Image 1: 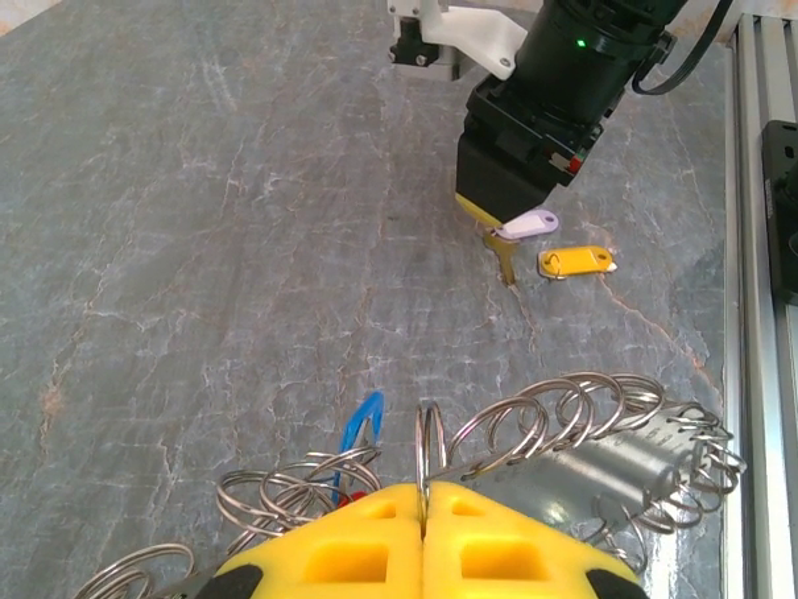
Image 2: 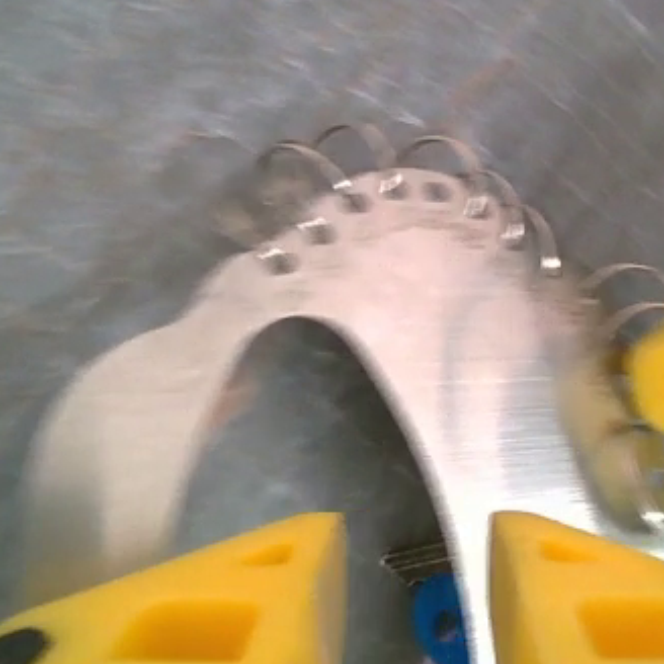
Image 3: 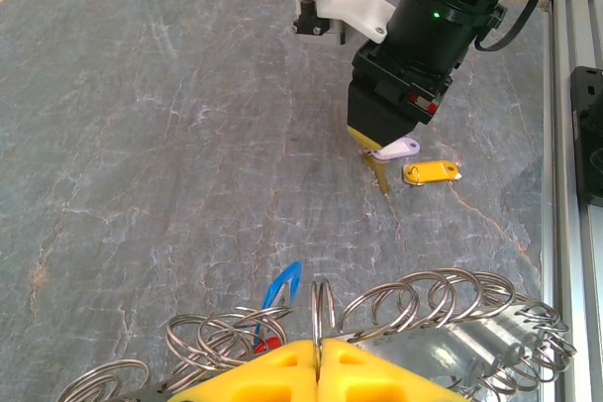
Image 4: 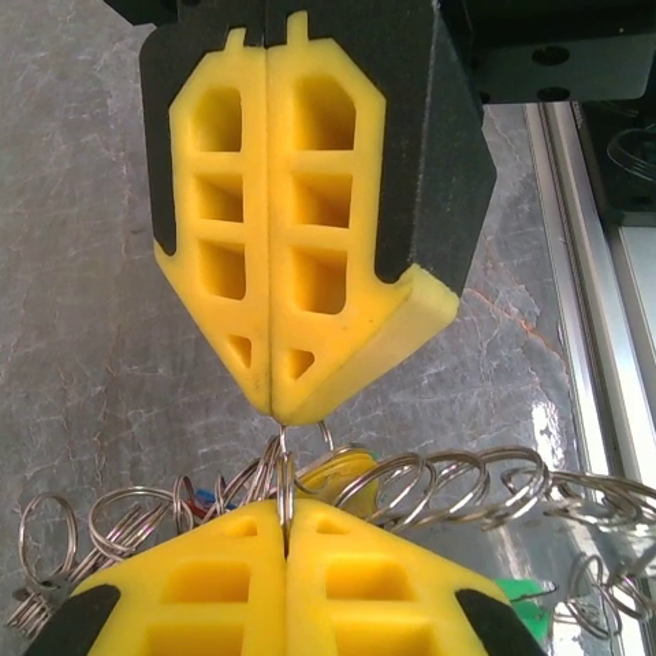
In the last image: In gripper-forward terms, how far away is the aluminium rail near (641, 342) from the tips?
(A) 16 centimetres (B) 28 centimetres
A
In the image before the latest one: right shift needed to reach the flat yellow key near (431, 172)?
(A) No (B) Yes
B
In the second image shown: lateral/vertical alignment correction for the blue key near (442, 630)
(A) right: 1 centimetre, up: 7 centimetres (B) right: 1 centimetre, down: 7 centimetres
B
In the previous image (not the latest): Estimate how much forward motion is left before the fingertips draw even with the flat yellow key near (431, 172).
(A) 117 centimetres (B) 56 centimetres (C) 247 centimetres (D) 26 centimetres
D
